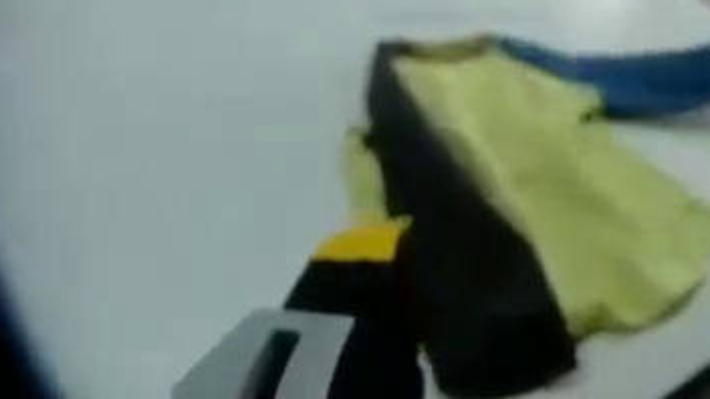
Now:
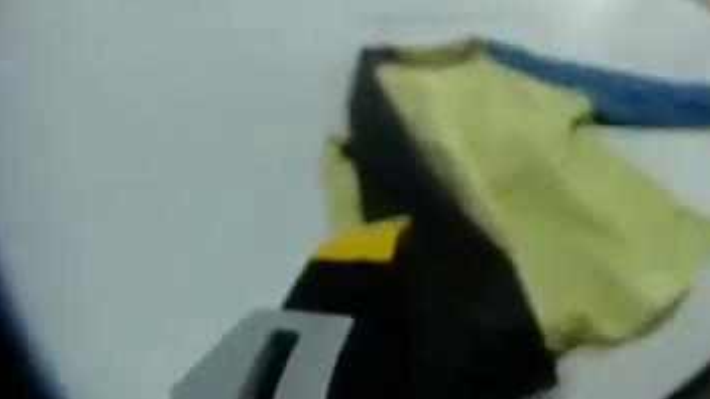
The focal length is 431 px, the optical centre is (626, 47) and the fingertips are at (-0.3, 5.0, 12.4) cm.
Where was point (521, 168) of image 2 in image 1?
[538, 159]
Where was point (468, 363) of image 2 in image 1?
[481, 353]
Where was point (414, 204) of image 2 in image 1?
[434, 194]
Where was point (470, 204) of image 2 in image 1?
[491, 193]
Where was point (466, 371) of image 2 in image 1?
[478, 361]
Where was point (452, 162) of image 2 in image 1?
[472, 152]
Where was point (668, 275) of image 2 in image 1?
[682, 266]
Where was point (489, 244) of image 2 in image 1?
[509, 231]
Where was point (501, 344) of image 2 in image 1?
[517, 330]
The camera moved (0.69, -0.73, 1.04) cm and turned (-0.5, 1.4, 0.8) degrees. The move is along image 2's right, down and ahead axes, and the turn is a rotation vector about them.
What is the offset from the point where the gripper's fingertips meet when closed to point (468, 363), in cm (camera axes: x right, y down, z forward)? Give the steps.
Match in image 1: (481, 353)
Lens distortion: too large to triangulate
Estimated depth ≈ 18.5 cm
Right of the camera ≈ -9.1 cm
Down from the camera ≈ 18.2 cm
From the fingertips = (right, down, depth) - fingertips = (-9.1, 18.2, 18.5) - (-0.3, 5.0, 12.4) = (-8.8, 13.2, 6.1) cm
Between the fingers? no
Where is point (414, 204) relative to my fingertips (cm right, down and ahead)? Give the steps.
Match in image 1: (434, 194)
Lens distortion: too large to triangulate
Estimated depth ≈ 28.7 cm
Right of the camera ≈ -16.3 cm
Down from the camera ≈ 12.1 cm
From the fingertips = (right, down, depth) - fingertips = (-16.3, 12.1, 28.7) - (-0.3, 5.0, 12.4) = (-16.0, 7.1, 16.3) cm
Between the fingers? no
